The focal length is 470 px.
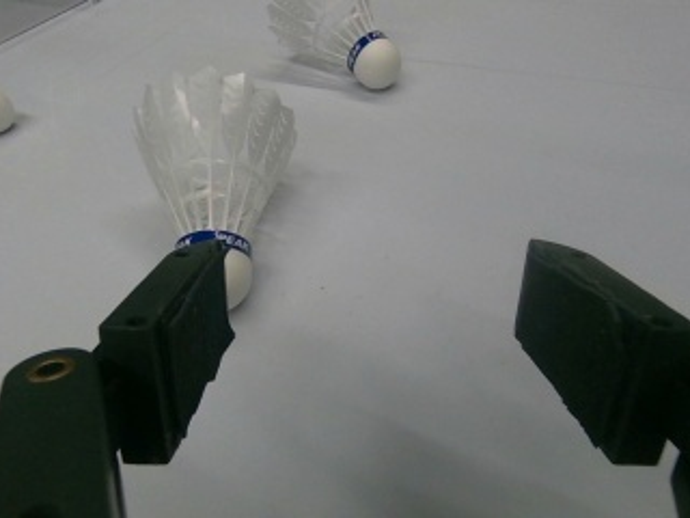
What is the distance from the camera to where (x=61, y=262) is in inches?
7.37

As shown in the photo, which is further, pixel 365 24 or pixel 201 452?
pixel 365 24

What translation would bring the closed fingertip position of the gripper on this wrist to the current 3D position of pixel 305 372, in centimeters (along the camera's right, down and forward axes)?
(-1.9, 2.9, 3.2)

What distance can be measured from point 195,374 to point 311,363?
71mm

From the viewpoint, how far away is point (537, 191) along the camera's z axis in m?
0.19

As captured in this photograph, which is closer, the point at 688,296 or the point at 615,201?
the point at 688,296

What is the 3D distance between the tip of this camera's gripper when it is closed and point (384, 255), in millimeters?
64

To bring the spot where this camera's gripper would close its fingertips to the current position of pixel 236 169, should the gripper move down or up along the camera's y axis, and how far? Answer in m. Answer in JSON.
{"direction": "up", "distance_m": 0.037}

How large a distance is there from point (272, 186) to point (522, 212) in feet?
0.32

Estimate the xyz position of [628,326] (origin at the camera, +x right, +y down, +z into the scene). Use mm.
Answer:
(42, 10, 69)

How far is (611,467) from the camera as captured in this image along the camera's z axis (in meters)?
0.12

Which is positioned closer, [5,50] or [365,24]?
[365,24]

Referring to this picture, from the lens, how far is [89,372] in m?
0.06

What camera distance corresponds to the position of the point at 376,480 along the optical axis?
0.401ft

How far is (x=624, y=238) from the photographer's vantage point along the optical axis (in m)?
0.17

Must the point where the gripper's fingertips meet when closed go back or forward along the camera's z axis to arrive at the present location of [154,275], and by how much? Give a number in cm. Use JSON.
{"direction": "back", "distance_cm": 3.1}

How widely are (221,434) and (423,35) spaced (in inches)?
10.59

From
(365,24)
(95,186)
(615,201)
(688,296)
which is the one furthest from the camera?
(365,24)

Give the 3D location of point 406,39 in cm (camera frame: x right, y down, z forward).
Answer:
(3.9, -13.9, 29.7)

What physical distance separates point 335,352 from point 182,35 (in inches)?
11.45

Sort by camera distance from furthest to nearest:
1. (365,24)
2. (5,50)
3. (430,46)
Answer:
(5,50) > (430,46) > (365,24)

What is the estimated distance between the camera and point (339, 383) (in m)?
0.14

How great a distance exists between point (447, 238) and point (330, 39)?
0.14 m

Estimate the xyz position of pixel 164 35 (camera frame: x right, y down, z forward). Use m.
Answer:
(-0.132, -0.163, 0.338)

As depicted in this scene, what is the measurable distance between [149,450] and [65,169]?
0.690ft

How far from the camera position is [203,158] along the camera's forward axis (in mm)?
158

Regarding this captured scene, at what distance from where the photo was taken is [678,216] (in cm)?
17.7
